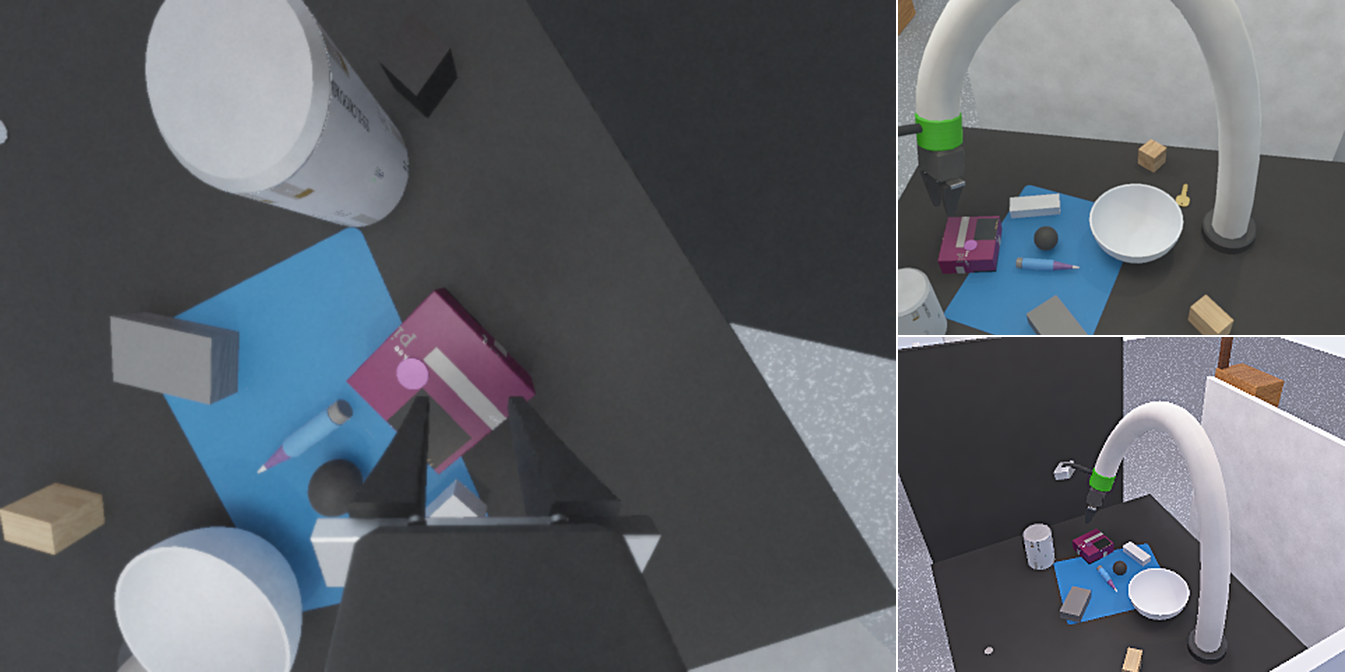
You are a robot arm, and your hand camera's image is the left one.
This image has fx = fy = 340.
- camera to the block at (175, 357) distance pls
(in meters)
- 0.24 meters.
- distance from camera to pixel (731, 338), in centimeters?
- 21 centimeters.
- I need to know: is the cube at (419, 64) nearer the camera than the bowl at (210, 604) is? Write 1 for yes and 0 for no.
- 1
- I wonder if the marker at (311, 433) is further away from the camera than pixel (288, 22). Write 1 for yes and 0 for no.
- 1
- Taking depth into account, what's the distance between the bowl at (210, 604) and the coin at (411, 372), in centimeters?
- 31 centimeters.
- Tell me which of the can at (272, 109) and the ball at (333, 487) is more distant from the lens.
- The ball.
